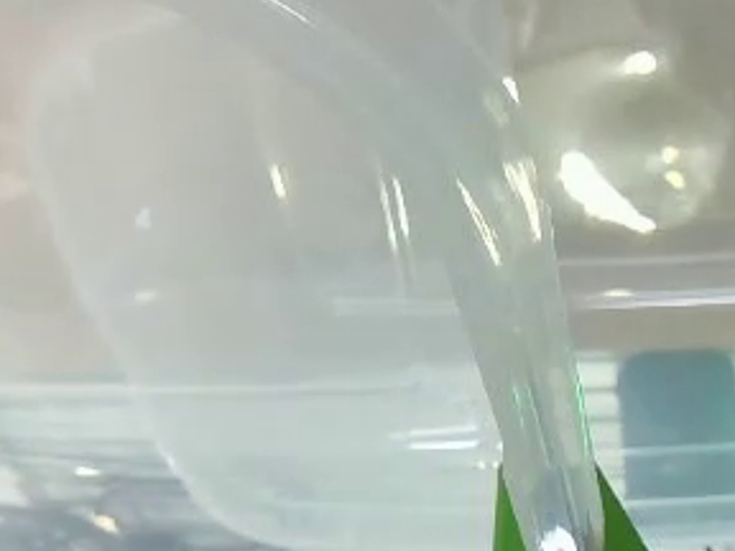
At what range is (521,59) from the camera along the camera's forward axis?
11.79 inches

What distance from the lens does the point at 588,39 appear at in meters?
0.290

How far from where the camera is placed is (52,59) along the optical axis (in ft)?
0.908

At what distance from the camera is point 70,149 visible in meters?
0.286

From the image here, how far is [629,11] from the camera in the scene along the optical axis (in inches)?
11.07

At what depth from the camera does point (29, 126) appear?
28.8 centimetres

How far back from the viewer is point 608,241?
0.340 meters

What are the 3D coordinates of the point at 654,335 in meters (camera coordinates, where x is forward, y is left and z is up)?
(0.364, -0.116, -0.024)

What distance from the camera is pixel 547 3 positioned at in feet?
0.933

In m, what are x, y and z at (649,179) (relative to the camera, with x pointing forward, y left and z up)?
(0.320, -0.100, 0.035)

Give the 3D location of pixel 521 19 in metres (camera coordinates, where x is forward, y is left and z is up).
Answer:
(0.290, -0.048, 0.083)

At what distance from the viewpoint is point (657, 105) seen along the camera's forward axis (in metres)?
0.301
